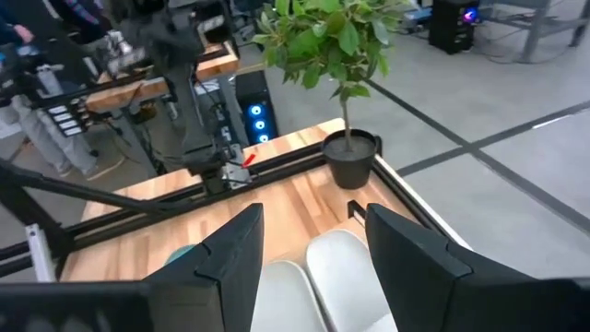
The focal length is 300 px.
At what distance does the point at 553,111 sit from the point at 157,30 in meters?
2.804

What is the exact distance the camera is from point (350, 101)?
282.6 centimetres

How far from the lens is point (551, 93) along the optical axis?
7.827ft

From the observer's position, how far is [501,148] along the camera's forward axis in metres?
1.975

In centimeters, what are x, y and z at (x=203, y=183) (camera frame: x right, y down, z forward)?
(-22.7, 4.9, 75.8)

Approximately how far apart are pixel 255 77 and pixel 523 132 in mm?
1963

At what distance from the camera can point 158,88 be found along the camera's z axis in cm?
152.0

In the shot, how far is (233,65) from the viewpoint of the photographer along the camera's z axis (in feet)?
5.220

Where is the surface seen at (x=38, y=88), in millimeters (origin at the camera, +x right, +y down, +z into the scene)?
(-1300, -385, 1513)

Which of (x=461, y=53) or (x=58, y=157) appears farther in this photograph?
(x=461, y=53)

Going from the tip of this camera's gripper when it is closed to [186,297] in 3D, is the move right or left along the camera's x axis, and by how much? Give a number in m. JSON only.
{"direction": "left", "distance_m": 0.025}

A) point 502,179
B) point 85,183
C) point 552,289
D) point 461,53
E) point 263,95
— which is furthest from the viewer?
point 461,53

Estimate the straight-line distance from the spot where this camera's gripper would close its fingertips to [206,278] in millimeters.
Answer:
59

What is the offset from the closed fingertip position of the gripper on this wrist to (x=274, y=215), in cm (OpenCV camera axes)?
(-5.2, 9.4, 55.5)

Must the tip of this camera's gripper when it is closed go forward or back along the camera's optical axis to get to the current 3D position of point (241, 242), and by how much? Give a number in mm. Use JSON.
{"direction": "back", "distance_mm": 36}

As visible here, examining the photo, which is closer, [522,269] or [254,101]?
[522,269]

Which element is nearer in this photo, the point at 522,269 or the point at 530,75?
the point at 522,269

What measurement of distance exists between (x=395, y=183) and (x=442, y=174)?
140.6 cm

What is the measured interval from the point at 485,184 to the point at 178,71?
1.889 meters

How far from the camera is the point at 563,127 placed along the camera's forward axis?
2.041 metres

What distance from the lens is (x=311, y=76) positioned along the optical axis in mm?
479

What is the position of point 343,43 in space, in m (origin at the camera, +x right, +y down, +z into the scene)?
(0.069, -0.166, 0.412)

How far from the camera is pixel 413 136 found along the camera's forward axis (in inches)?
87.93

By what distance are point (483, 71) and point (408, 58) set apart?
790 mm

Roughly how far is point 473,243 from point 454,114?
126.8 cm

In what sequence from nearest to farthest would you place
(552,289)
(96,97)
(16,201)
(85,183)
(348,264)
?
(552,289)
(348,264)
(16,201)
(96,97)
(85,183)

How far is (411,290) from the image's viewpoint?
7.6cm
